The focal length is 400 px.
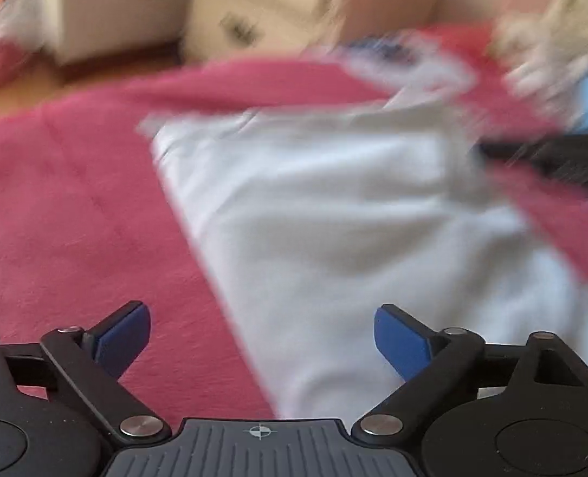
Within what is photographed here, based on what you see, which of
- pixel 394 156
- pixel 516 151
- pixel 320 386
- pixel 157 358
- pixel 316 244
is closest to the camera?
pixel 320 386

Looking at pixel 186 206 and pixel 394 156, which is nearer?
pixel 186 206

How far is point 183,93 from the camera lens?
0.30 m

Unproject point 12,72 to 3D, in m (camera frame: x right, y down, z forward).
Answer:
(-0.900, -0.530, 1.004)

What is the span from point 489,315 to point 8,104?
1.31 meters

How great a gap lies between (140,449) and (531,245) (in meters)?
0.28

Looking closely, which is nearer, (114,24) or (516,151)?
(516,151)

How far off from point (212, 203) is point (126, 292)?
0.06 meters

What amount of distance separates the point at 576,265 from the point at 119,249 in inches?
14.63

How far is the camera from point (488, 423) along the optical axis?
6.2cm

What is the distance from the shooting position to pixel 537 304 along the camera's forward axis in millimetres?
217

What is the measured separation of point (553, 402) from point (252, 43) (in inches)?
38.93

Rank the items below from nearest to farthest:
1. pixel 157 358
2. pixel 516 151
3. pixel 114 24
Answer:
1. pixel 157 358
2. pixel 516 151
3. pixel 114 24

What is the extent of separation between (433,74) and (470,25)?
59.6 cm

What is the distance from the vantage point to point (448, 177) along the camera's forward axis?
0.28m

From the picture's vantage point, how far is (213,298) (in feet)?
0.68

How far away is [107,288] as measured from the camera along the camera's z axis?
7.51 inches

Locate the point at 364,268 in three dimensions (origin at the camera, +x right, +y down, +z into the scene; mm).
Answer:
(36, 15, 205)

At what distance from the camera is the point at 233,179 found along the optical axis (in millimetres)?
215

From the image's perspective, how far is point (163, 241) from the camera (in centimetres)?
22.0

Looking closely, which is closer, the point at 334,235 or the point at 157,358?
the point at 157,358

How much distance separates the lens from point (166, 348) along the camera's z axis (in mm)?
182

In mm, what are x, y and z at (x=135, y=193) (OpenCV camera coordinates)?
(-96, -27, 235)
